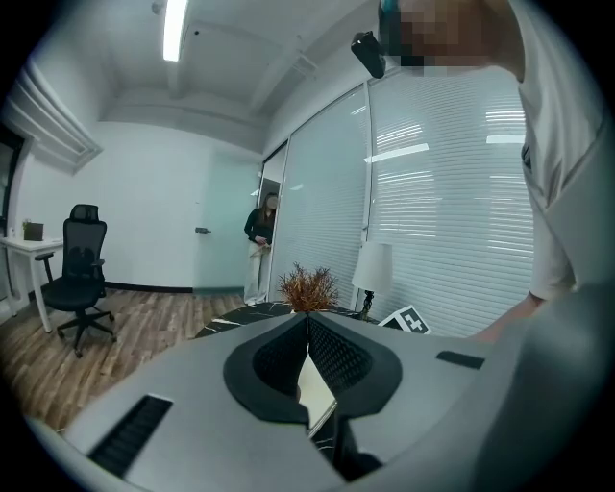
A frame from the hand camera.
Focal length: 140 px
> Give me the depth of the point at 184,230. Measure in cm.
About 175.6 centimetres.
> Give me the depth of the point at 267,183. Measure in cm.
About 245.3 centimetres.
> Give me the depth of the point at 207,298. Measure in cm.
About 189.2 centimetres.
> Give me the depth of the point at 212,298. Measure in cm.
About 194.2 centimetres.
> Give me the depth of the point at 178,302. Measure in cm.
About 154.5 centimetres.
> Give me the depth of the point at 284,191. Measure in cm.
About 153.6 centimetres.
